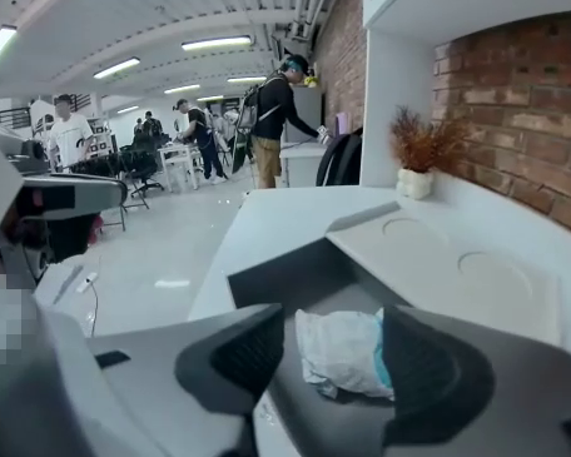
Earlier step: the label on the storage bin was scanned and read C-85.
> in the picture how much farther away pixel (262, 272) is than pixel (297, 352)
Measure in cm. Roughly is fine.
4 centimetres
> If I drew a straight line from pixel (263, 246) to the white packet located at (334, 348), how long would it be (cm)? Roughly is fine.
23 centimetres
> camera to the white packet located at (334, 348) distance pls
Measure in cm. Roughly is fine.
13 centimetres
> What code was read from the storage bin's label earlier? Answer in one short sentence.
The storage bin's label read C-85.
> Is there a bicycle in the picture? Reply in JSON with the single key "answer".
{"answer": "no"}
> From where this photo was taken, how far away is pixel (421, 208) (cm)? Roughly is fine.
40 centimetres
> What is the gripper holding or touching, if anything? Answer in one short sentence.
The gripper has a crumpled white and blue packet between its jaws.
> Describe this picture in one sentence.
A gripper reaches over an open box on a white counter with a white and blue packet between its jaws, while several people stand in a bright room with brick walls behind.
